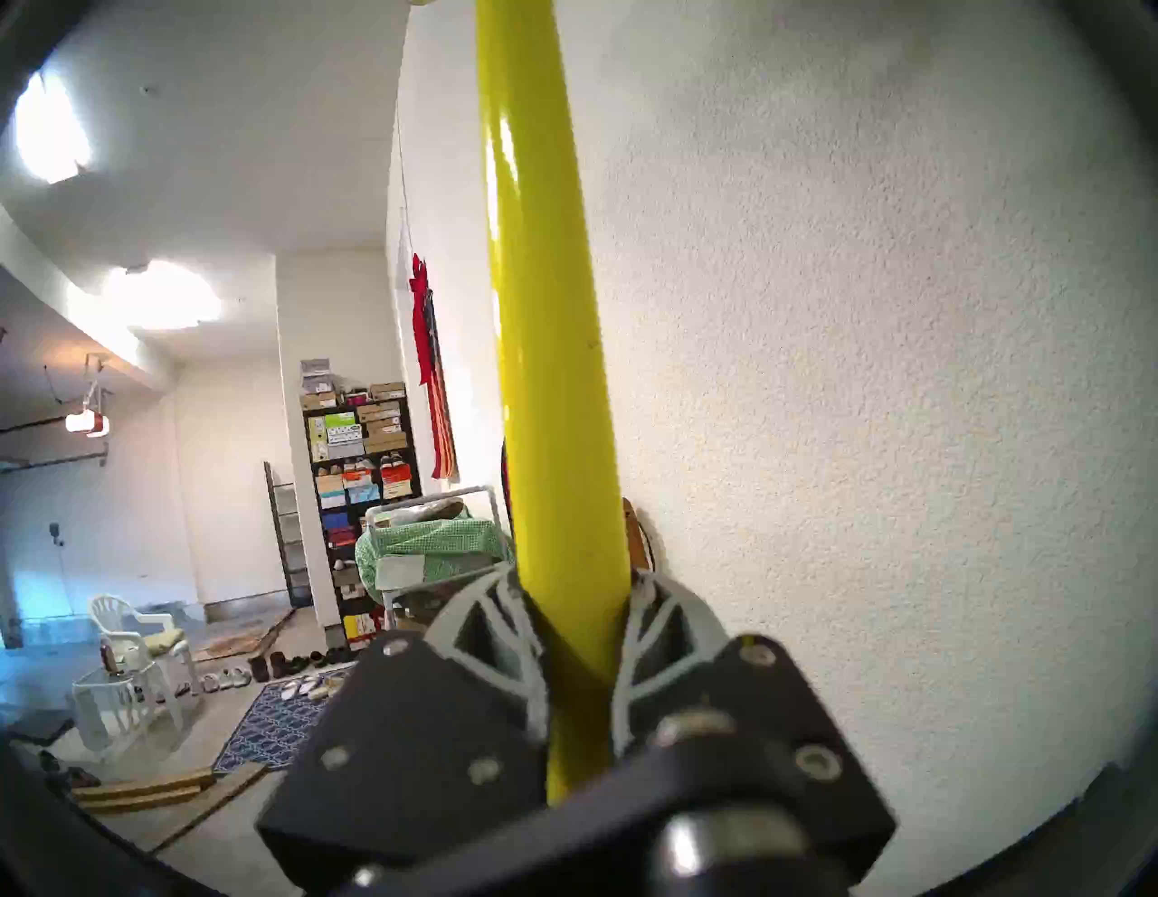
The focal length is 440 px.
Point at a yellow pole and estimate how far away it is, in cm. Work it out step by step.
Location: (561, 443)
Opposite edges: (503, 403), (606, 390)
Size in the image = sqrt((606 - 503)^2 + (403 - 390)^2) = 104 px
True size: about 2.3 cm
Distance = focal length * true size / size in the image = 440 * 2.3 / 104 = 9.7 cm
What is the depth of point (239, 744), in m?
1.810
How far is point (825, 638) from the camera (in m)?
0.305
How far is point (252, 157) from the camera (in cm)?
225.1
